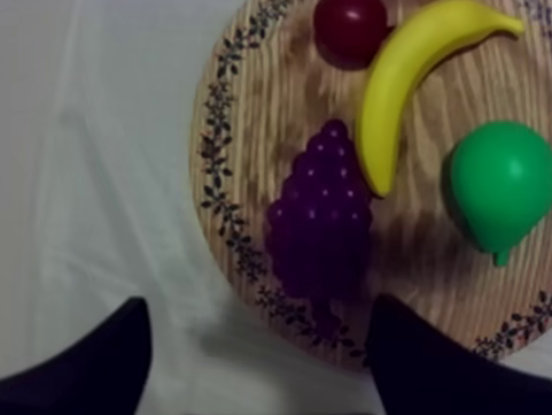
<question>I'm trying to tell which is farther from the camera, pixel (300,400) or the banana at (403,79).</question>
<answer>Pixel (300,400), by depth.</answer>
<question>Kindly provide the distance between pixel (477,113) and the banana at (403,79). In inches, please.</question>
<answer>2.5in or so.</answer>
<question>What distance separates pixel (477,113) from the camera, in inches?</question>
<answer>Estimated at 11.1in.</answer>
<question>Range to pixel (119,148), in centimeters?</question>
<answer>Roughly 38.7cm from the viewpoint.</answer>
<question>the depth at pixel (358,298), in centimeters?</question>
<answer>Roughly 32.1cm from the viewpoint.</answer>
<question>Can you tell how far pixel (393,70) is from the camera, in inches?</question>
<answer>Around 10.4in.</answer>
